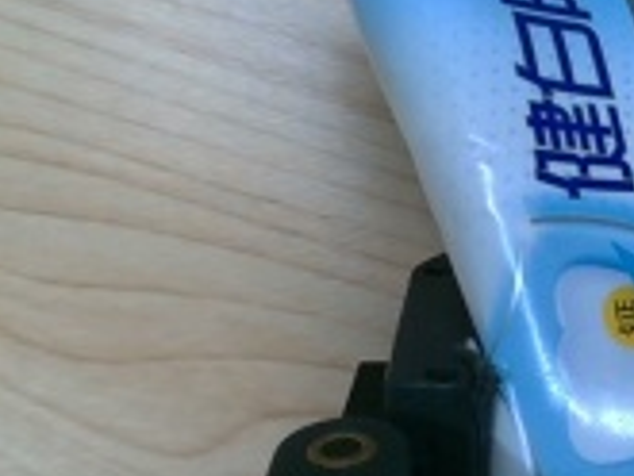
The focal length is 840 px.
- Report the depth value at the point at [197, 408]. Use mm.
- About 120 mm.
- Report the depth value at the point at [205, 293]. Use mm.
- About 123 mm.
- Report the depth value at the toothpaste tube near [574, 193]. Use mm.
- About 82 mm.
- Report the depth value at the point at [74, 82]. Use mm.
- About 132 mm.
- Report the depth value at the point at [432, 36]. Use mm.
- About 87 mm.
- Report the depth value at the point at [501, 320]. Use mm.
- About 81 mm.
